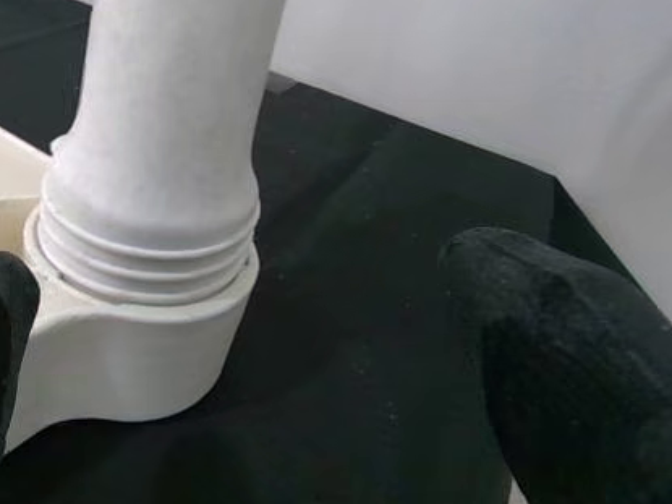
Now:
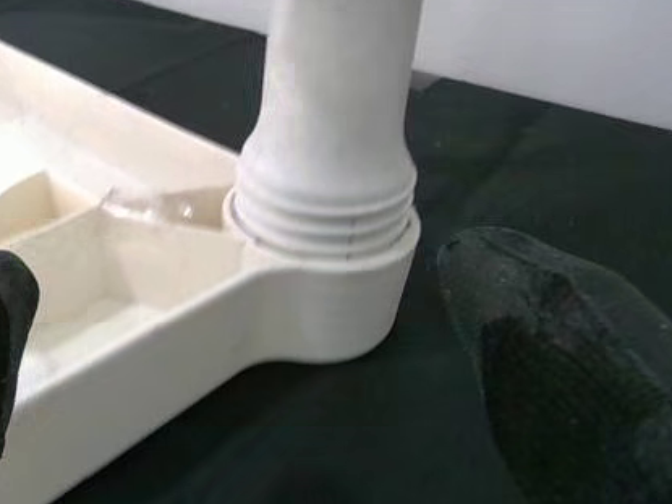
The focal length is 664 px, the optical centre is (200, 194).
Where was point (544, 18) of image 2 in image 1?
[399, 32]
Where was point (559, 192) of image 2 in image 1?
[400, 213]
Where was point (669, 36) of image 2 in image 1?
[508, 64]
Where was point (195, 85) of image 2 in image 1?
[37, 65]
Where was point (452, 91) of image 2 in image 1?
[308, 95]
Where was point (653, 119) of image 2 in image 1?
[488, 142]
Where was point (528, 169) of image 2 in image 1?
[373, 187]
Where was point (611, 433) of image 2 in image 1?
on the gripper
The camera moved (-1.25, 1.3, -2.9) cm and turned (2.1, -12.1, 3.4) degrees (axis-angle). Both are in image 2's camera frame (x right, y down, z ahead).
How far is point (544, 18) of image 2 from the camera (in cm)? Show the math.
In image 1: (399, 32)
Lens distortion: small
With the camera's turn undone = (399, 32) rotated by (-2.1, 12.1, -3.4) degrees = (551, 27)
Shift in y = 27 − 18 = 9 px, too small to triangulate
Estimated depth ≈ 37.0 cm
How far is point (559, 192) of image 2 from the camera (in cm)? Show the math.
In image 1: (400, 213)
Lens distortion: small
With the camera's turn undone = (400, 213) rotated by (-2.1, 12.1, -3.4) degrees = (568, 223)
Shift in y = 223 − 192 = 31 px
Pixels from centre = 223 − 194 = 29 px
Depth = (focal length × move down − pixels from centre × move ahead) / shift = (664 × 1.3 − 29 × (-2.9)) / 31 = (863.2 − (-84.1)) / 31 = 947.3 / 31 = 30.6 cm
